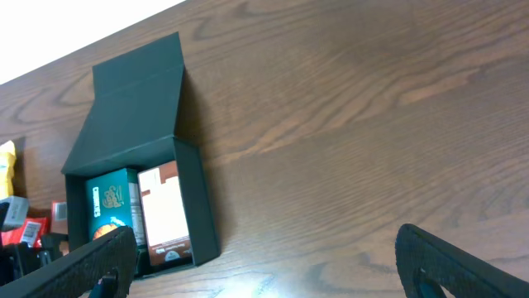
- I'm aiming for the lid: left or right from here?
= left
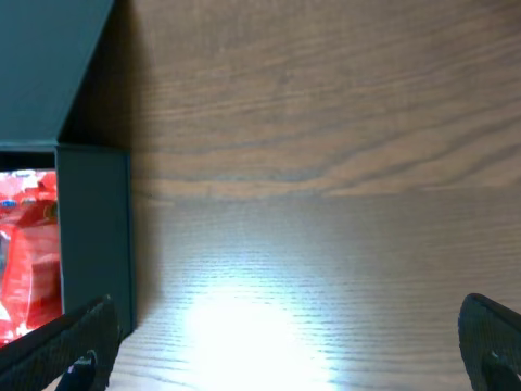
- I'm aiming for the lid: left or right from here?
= left
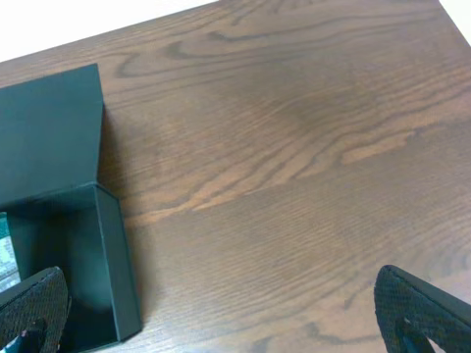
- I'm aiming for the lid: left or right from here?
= left
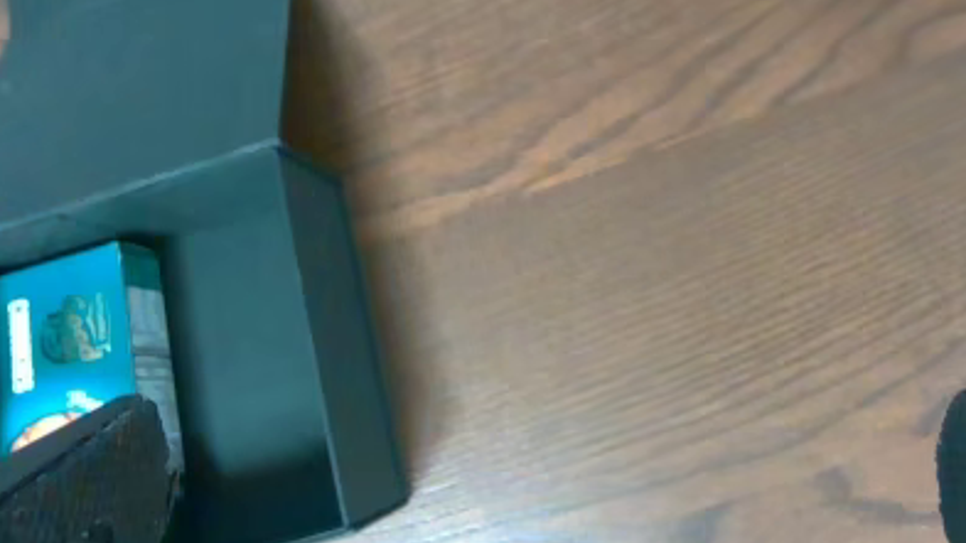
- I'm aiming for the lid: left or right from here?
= left
